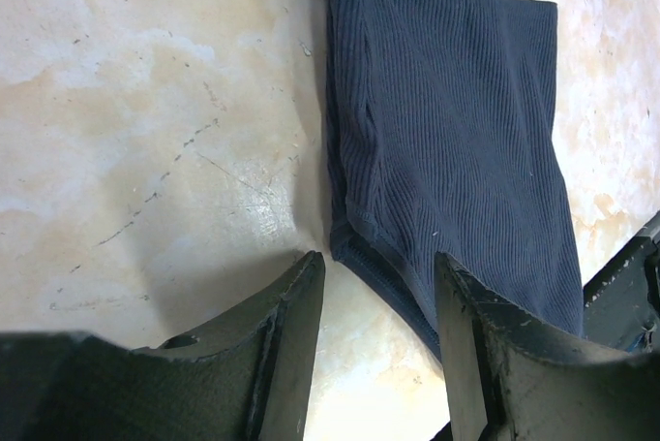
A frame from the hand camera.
L/R offset to the cloth located at (446,176) from the tips?
(A) right: 3.2 cm
(B) left: 3.2 cm
Answer:
A
Quick check: fingertips to the cloth located at (446,176), along the approach axis, how far?
(A) 7.8 cm
(B) 5.2 cm
(C) 2.3 cm
(D) 3.4 cm
Answer:
B
